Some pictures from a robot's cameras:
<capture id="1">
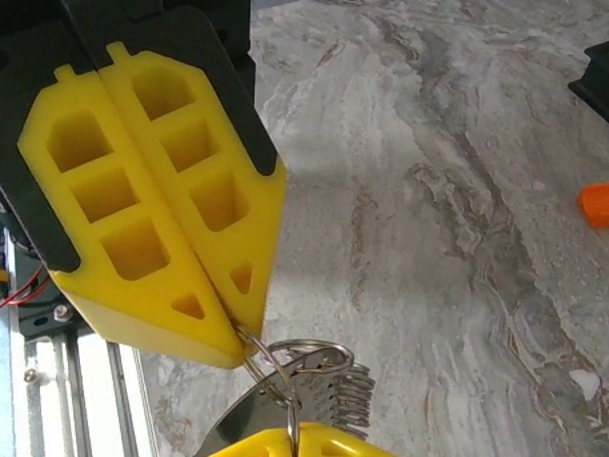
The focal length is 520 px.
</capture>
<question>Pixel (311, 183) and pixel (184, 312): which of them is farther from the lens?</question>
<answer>Pixel (311, 183).</answer>
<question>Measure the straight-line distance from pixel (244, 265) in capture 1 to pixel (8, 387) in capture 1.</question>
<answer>34.2 centimeters.</answer>
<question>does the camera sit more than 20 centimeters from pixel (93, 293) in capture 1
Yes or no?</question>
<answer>No.</answer>
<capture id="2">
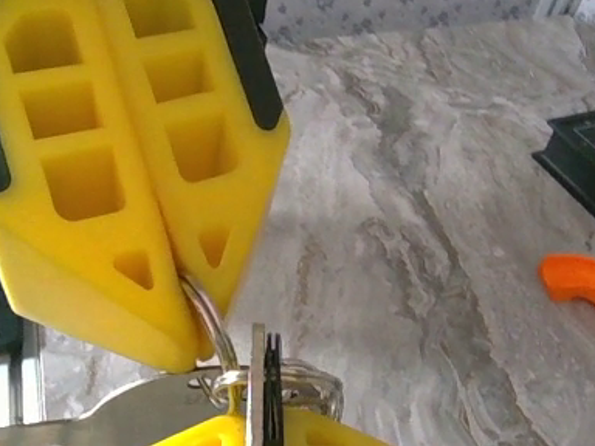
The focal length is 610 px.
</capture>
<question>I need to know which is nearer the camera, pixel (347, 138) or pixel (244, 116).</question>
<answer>Pixel (244, 116).</answer>
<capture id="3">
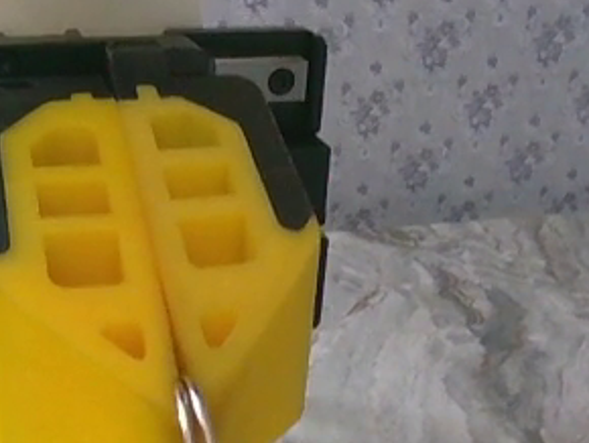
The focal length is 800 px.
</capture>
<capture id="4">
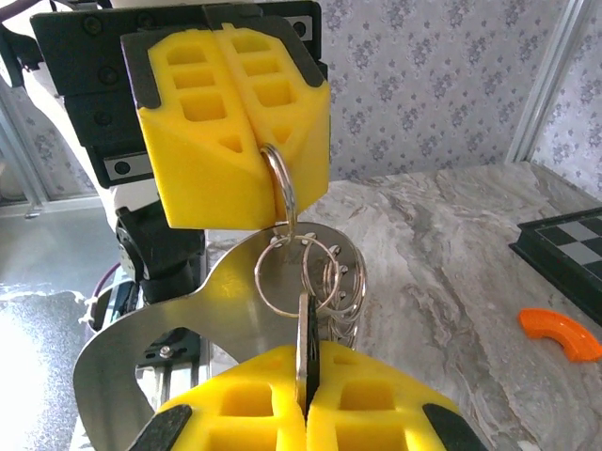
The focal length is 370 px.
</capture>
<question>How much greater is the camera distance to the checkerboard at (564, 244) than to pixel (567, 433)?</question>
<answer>16.5 centimeters.</answer>
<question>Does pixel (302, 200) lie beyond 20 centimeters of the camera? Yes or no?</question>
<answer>No.</answer>
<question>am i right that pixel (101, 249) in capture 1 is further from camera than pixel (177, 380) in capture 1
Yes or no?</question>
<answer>No.</answer>
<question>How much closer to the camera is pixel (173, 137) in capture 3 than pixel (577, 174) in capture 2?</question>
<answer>43.3 centimeters.</answer>
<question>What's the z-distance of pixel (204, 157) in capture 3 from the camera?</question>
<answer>12.4 centimeters.</answer>
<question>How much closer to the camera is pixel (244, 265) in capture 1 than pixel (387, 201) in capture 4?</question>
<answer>57.7 centimeters.</answer>
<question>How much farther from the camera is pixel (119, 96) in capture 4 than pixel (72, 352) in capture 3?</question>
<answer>3.5 centimeters.</answer>
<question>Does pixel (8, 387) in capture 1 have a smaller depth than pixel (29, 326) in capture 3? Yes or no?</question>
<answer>No.</answer>
